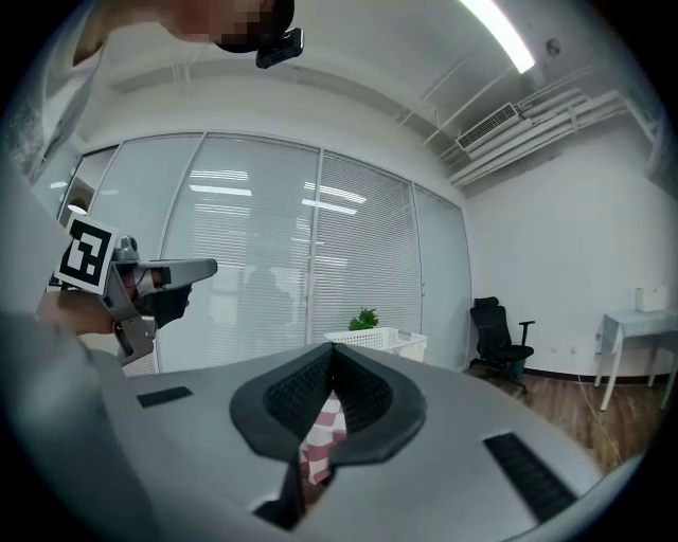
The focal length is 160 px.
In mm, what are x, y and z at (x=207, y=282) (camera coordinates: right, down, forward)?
(-859, 86, 879)

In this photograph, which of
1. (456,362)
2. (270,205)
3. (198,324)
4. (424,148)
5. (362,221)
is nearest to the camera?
(198,324)

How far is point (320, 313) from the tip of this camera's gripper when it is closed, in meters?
1.049

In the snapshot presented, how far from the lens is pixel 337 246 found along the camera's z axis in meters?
1.224

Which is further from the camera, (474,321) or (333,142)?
(474,321)

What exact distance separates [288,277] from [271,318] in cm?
29.6

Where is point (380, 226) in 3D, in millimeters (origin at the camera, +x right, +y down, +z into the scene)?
(388, -391, 1399)

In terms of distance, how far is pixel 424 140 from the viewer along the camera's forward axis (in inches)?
77.81

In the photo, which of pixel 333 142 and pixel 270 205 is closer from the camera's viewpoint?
pixel 270 205

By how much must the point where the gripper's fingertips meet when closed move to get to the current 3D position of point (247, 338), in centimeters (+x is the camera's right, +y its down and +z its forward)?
(-59.1, 40.4, 82.0)

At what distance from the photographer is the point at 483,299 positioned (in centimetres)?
171.9

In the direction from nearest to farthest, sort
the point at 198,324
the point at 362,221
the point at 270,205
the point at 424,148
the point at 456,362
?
the point at 198,324 < the point at 270,205 < the point at 362,221 < the point at 456,362 < the point at 424,148

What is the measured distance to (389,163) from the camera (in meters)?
1.567

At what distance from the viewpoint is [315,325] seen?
109.1 cm

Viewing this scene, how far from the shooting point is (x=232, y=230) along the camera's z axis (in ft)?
3.196

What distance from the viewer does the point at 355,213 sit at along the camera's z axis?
132.4cm

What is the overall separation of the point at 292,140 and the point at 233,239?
3.383 ft

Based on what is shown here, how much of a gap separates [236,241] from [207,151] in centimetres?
89.0

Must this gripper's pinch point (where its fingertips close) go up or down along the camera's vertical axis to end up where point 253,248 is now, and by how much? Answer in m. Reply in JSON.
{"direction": "up", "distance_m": 0.195}

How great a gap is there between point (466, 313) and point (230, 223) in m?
2.735

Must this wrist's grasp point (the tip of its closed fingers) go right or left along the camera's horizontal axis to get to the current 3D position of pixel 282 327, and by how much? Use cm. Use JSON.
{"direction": "left", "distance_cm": 37.0}

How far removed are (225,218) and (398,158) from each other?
6.385 ft

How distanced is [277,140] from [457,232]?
2381mm

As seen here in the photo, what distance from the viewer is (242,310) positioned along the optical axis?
94.0 centimetres

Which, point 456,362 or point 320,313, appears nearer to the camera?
point 320,313

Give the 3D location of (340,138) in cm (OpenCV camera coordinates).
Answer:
(2.6, -135.7, 138.8)

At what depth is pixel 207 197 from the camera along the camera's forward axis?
92.0 centimetres
